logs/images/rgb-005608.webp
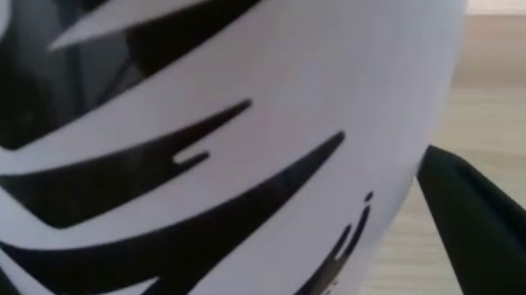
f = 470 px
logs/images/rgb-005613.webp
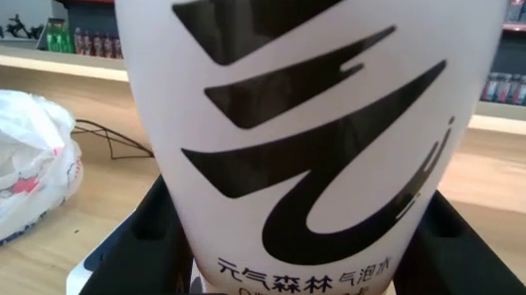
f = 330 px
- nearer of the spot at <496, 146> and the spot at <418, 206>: spot at <418, 206>
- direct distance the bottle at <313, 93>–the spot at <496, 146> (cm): 55.7
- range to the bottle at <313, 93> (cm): 5.1
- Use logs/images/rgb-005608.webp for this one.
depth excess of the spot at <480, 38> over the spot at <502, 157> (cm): 11.1
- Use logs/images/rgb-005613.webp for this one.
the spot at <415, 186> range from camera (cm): 6.4
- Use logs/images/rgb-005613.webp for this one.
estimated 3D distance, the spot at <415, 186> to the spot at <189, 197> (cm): 4.7
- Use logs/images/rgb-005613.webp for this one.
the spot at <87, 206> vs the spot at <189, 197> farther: spot at <87, 206>
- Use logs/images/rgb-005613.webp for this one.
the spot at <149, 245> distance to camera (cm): 7.4
